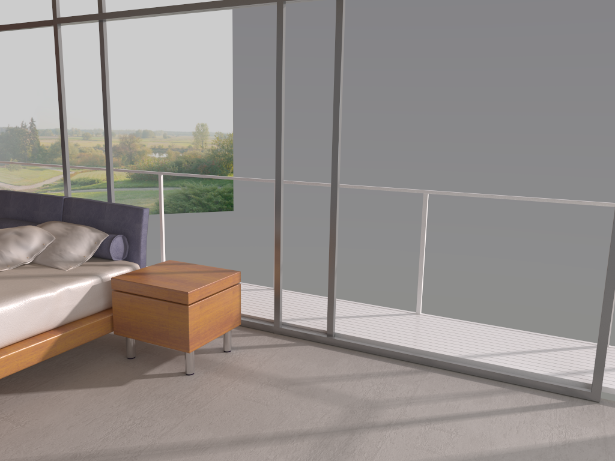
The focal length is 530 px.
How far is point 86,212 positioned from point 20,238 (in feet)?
1.72

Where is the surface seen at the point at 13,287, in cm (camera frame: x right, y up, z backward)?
(-176, -34, -318)

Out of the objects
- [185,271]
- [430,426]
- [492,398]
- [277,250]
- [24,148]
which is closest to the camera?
[430,426]

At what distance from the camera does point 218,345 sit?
381cm

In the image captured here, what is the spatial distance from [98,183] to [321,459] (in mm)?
22197

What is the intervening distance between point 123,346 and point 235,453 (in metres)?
1.57

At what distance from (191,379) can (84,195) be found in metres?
21.2

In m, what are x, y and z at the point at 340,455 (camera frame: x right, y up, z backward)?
(0.16, -1.08, -2.54)

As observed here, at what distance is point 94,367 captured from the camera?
342cm

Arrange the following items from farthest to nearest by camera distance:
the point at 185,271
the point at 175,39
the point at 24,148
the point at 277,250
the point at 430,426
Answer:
the point at 175,39 → the point at 24,148 → the point at 277,250 → the point at 185,271 → the point at 430,426

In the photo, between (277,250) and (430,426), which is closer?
(430,426)

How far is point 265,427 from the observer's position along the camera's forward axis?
2771 mm

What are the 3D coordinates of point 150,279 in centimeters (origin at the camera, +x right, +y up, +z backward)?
(-101, -31, -341)

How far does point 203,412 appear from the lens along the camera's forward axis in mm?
2904

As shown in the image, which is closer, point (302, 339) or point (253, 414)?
point (253, 414)

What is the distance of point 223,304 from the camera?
3.50m

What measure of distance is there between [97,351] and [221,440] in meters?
1.45

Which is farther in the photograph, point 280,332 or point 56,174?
point 56,174

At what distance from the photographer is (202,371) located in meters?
3.39

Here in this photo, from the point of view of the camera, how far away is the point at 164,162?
23.5 metres

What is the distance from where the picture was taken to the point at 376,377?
11.0 ft

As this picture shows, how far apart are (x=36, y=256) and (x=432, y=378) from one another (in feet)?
9.24

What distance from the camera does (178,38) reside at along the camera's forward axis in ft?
75.0
